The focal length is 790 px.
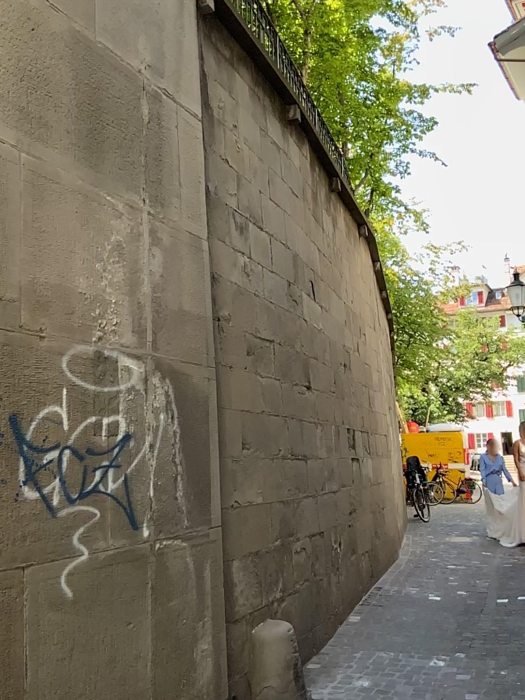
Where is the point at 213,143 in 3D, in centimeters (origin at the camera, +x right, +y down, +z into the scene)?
(-30, -130, 493)

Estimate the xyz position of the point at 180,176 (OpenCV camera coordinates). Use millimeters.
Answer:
(-454, -969, 4396)

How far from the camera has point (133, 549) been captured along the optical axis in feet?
12.1

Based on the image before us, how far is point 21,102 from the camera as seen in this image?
326 cm

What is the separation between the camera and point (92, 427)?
11.4 feet

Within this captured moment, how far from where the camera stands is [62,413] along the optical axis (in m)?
3.30

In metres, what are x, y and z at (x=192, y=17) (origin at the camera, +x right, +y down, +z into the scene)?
(-0.43, -2.04, 4.82)

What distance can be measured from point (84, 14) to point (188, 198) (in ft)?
3.63

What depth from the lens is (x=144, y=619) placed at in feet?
12.1

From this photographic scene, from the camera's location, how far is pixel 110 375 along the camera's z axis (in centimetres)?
363

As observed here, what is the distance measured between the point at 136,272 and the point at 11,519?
4.64 feet

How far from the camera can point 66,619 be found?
3208 millimetres

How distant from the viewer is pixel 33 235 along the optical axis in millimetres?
3240

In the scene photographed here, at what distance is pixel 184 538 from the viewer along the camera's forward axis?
412cm
